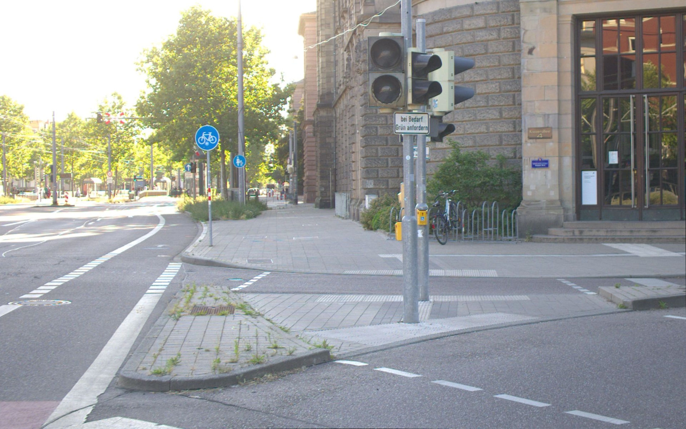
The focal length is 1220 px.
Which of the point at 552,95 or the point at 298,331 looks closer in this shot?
the point at 298,331

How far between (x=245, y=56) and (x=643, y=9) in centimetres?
4400

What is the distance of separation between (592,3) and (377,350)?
20.3 metres

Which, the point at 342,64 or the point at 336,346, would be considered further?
the point at 342,64

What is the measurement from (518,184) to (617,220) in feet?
9.37

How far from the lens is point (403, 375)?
9862 mm

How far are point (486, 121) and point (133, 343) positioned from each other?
861 inches

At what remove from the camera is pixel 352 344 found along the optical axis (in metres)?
11.7

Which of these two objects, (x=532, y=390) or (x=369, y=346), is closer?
(x=532, y=390)

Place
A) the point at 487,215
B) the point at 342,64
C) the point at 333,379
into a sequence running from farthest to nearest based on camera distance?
the point at 342,64, the point at 487,215, the point at 333,379

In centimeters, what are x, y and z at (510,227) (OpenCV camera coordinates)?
(432, 44, 3112)

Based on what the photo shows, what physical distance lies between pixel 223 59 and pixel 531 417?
64.6 meters

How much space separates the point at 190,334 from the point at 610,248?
17650mm

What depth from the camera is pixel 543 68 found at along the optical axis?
3008 cm

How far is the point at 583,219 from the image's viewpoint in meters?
30.0

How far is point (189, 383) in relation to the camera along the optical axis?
353 inches

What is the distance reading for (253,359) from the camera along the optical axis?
994 cm

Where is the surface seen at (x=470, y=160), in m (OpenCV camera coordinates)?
(3.24, -1.24, 30.50)

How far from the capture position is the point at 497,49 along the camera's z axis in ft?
106

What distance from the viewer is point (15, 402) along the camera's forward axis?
28.1ft

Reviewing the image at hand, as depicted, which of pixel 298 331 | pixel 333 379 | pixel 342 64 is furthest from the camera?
pixel 342 64

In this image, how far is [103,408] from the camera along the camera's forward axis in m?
8.47

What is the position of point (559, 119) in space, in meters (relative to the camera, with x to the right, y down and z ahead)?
(5.36, -2.19, 29.95)
